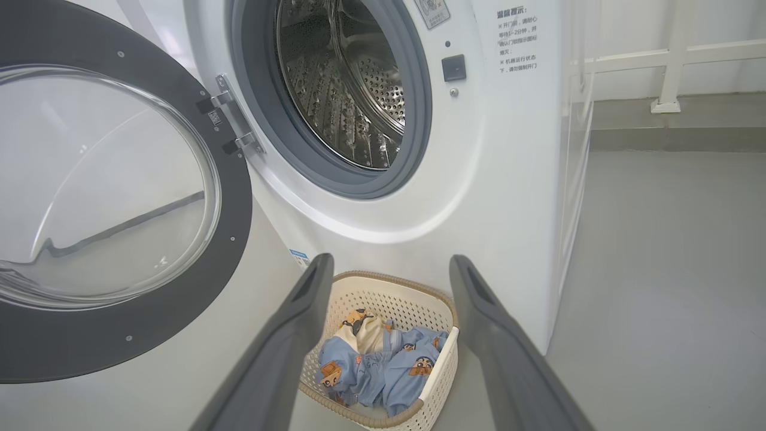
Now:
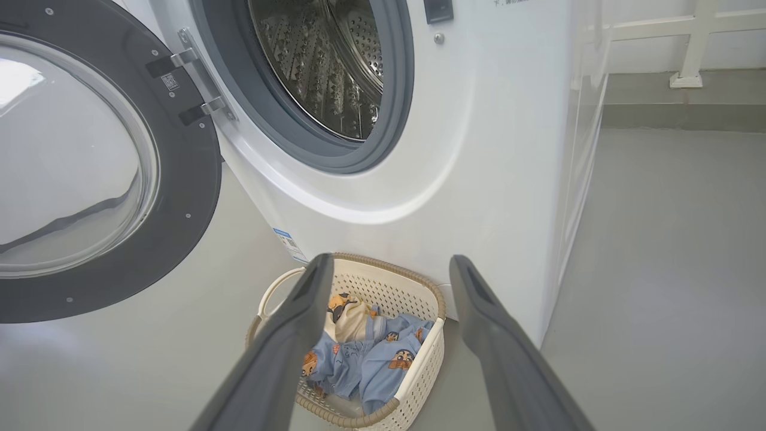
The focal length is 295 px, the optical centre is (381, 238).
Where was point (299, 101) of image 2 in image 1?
[318, 134]
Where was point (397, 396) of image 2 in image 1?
[421, 398]
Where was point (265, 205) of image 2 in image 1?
[284, 227]
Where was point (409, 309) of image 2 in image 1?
[422, 322]
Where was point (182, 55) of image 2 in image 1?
[219, 97]
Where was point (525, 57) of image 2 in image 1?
[526, 109]
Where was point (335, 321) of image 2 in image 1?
[355, 334]
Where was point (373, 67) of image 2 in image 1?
[380, 101]
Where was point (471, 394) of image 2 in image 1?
[485, 399]
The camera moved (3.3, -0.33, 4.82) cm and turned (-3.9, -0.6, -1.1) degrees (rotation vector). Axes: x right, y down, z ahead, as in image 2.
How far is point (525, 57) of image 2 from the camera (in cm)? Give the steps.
In image 1: (526, 109)
Lens distortion: small
Corrected for the turn = (526, 109) rotated by (3.9, 0.6, 1.1) degrees = (537, 87)
Disparity in y = 87 - 57 = 30 px
Pixels from centre = 87 - 238 = -151 px
Depth = (focal length * move down - pixels from centre * move ahead) / disparity = (295 * (-0.33) - (-151) * 4.82) / 30 = (-97.35 - (-727.82)) / 30 = 630.47 / 30 = 21.0 cm
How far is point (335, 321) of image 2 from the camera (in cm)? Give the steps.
In image 1: (355, 334)
Lens distortion: small
Corrected for the turn = (355, 334) rotated by (3.9, 0.6, 1.1) degrees = (357, 312)
Disparity in x = 357 - 335 = 22 px
Pixels from centre = 357 - 381 = -24 px
Depth = (focal length * move right - pixels from centre * move ahead) / disparity = (295 * 3.3 - (-24) * 4.82) / 22 = (973.5 - (-115.68)) / 22 = 1089.18 / 22 = 49.5 cm
